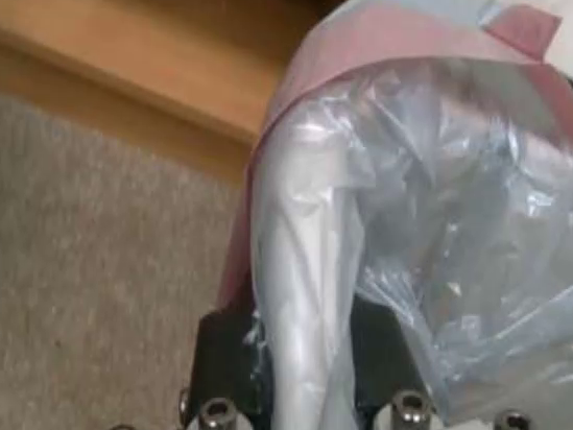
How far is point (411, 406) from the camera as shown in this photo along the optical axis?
99 millimetres

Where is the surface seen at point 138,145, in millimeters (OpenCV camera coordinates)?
(-141, -49, 479)

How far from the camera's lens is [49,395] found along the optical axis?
0.351 m

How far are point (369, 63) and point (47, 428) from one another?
31.2cm

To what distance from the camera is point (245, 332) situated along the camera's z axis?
0.404 ft

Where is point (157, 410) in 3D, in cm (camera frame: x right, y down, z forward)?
(-9.9, 11.3, 37.7)

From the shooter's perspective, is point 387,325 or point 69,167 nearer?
point 387,325

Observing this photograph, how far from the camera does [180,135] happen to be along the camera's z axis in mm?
472

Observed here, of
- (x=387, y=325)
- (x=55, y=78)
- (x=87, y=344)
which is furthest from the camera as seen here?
(x=55, y=78)

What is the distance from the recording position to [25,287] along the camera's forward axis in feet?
1.239

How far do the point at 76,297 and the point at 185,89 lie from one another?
0.167m

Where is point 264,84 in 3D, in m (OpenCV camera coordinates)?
(-0.022, -0.094, 0.500)

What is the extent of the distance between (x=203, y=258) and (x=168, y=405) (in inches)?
4.29

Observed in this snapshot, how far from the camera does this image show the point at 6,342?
354 millimetres

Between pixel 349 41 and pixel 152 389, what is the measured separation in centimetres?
30.1

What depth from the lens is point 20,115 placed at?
445 millimetres

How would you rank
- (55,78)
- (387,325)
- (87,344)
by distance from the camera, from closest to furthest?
(387,325)
(87,344)
(55,78)

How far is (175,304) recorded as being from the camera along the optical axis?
422 millimetres

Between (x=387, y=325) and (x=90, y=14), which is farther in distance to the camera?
(x=90, y=14)

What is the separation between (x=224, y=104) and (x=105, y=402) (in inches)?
8.69

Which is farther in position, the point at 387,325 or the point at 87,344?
the point at 87,344

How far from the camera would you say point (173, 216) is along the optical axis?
0.462 meters

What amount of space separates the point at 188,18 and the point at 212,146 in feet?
0.341
